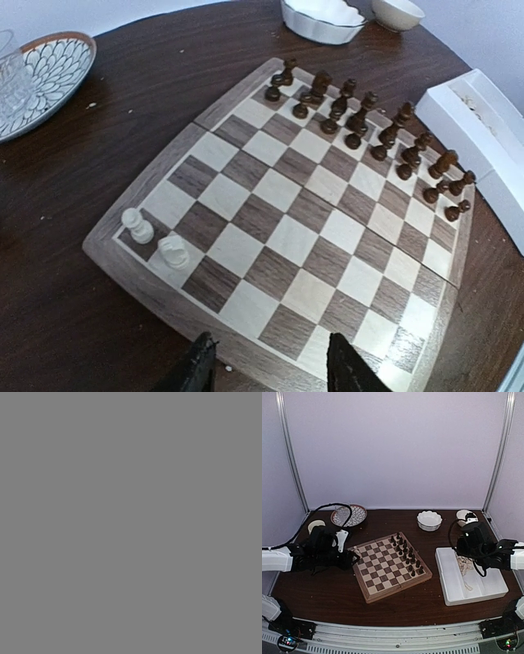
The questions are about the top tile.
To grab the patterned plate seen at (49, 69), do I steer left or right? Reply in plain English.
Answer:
Horizontally, the patterned plate seen at (49, 69) is offset from the gripper to the left.
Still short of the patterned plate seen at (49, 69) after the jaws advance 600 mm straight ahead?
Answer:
no
